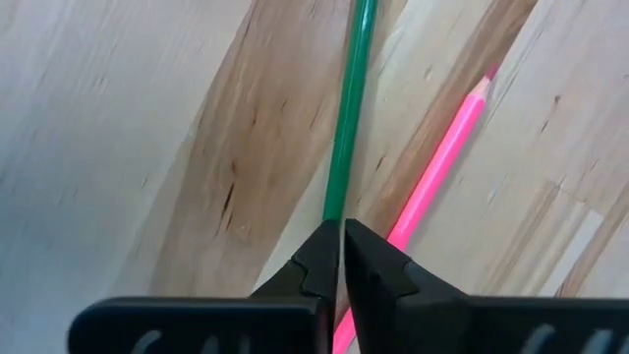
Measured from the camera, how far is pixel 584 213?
14.2cm

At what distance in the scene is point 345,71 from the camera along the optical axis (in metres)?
0.108

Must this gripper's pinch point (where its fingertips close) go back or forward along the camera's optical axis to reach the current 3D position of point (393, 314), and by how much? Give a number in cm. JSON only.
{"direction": "back", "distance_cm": 4.9}

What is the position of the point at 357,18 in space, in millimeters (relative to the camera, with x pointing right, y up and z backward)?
(13, 53, -104)

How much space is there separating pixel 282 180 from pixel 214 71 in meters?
0.042

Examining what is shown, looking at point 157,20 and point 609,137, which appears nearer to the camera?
point 157,20

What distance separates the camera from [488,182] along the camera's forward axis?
0.422 feet

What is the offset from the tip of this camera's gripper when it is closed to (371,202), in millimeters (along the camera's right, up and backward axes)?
(11, 11, -11)

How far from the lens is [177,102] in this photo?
100 millimetres

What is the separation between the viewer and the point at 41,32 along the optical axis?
0.294 ft

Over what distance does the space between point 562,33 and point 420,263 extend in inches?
4.12

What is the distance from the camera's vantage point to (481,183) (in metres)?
0.128

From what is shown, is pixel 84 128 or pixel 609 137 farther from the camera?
pixel 609 137

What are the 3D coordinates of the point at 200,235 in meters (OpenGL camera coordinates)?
(-0.041, -0.019, -0.110)

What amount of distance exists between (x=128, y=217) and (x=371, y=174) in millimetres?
85

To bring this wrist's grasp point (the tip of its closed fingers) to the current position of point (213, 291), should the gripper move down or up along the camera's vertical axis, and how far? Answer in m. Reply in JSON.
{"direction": "down", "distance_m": 0.022}

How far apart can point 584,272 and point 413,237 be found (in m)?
0.094

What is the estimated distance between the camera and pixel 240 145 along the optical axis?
107 millimetres

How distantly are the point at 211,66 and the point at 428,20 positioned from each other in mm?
76

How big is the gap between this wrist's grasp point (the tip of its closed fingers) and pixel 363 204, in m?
0.016

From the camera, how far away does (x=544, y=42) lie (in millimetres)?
121

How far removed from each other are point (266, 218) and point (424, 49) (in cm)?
8.2

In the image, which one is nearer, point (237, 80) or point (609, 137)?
point (237, 80)

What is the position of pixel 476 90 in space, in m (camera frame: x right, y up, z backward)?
(0.060, 0.033, -0.119)

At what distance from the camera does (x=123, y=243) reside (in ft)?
0.347
